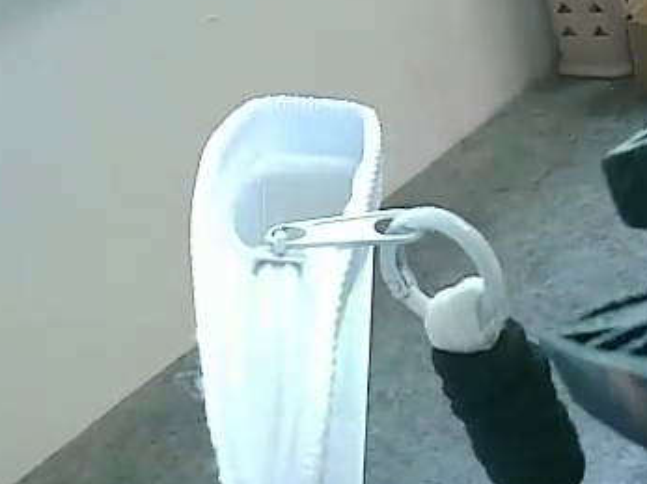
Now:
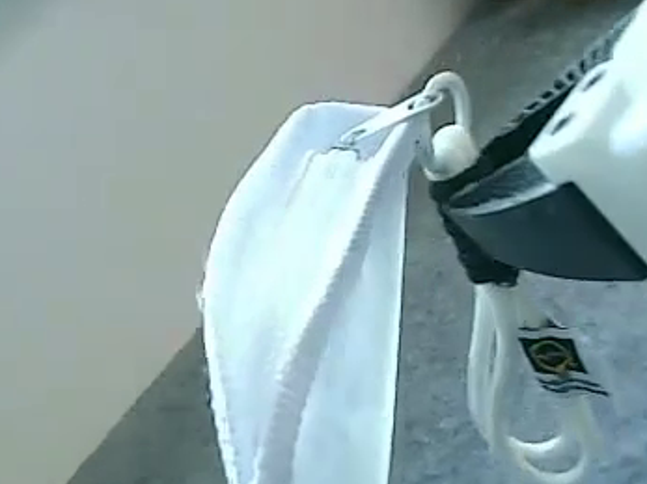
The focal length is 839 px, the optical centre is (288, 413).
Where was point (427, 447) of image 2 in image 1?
out of view
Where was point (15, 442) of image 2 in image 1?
out of view
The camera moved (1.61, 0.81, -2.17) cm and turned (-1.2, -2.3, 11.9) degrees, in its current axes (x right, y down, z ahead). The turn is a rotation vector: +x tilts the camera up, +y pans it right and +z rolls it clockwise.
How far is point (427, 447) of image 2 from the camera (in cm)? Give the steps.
Same point in image 1: out of view, so can't triangulate
Depth ≈ 39.1 cm
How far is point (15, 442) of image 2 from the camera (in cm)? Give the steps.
Same point in image 1: out of view, so can't triangulate
Depth ≈ 50.0 cm
